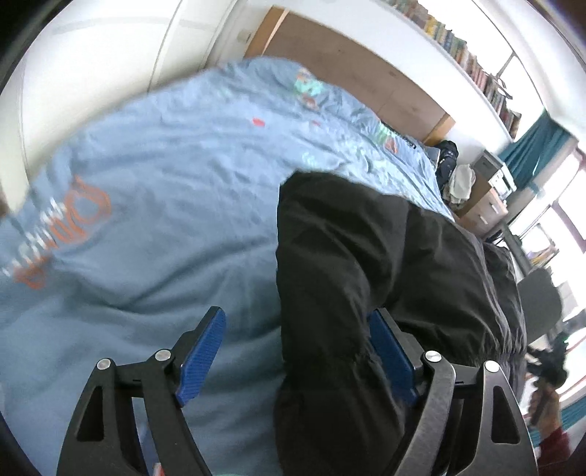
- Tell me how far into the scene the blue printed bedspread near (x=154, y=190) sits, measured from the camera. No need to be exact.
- 23 cm
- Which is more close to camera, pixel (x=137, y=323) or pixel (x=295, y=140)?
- Pixel (x=137, y=323)
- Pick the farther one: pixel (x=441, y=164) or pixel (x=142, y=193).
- Pixel (x=441, y=164)
